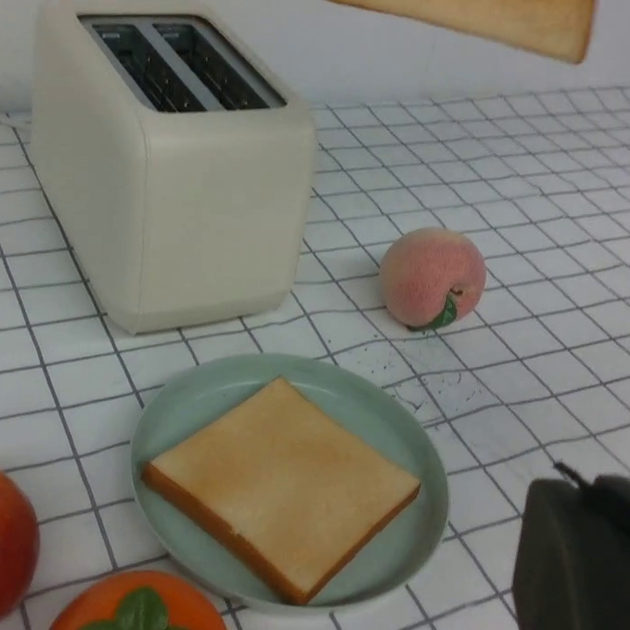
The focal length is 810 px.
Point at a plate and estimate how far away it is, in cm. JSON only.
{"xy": [217, 383], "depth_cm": 51.8}
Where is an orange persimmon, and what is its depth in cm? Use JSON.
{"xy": [149, 587], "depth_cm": 34.8}
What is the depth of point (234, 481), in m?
0.429
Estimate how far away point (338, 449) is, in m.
0.456
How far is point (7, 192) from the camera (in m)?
0.654
